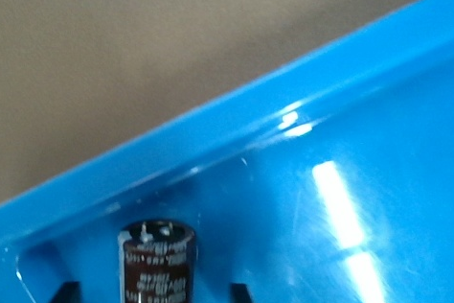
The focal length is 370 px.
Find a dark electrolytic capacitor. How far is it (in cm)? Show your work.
Position in the image: (156, 247)
Opposite edges: (122, 289), (192, 286)
Apparent span = sqrt((192 - 122)**2 + (289 - 286)**2) = 70 px
True span ~ 2.5 cm
Distance = focal length * true span / apparent span = 370 * 2.5 / 70 = 13.2 cm
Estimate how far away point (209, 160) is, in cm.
14.9
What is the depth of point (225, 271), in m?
0.159
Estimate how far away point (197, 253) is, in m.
0.158
